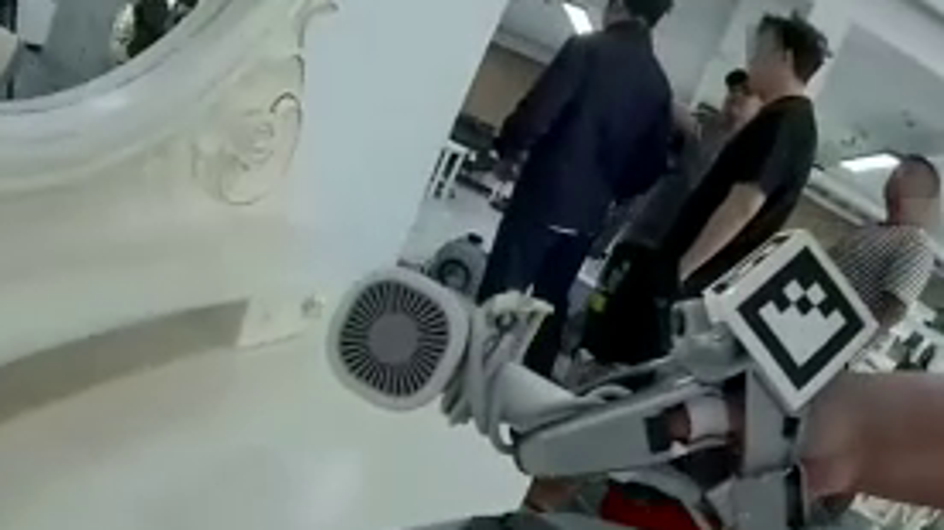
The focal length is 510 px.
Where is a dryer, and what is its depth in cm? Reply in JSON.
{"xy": [398, 336], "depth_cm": 26.9}
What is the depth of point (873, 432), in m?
0.239
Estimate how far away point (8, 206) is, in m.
0.300
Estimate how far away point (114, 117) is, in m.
0.356
